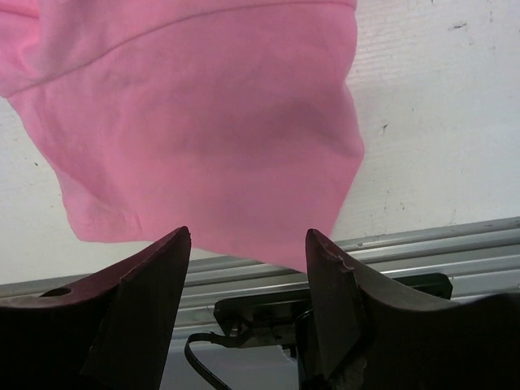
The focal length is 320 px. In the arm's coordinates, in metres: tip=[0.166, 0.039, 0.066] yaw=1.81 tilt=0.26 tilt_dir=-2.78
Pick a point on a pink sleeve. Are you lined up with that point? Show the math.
Pink sleeve: at (203, 122)
Where the gripper would land: (253, 171)
Gap right in the image ≈ -0.027 m
Gap up in the image ≈ 0.031 m
Image right, in the arm's axes = (cos(yaw), sin(yaw)) = (cos(1.81), sin(1.81)) = (-0.237, 0.972)
Image up, in the arm's axes = (-sin(yaw), cos(yaw)) = (-0.972, -0.237)
Move = gap right × image right + gap up × image up = -0.027 × (-0.237, 0.972) + 0.031 × (-0.972, -0.237) = (-0.024, -0.034) m
Goal = tip + move = (0.166, 0.039) + (-0.024, -0.034) = (0.142, 0.005) m
Length of the move = √((-0.024)² + (-0.034)²) = 0.042 m
Lined up (within 0.02 m)? 0.042 ≥ 0.02, so no
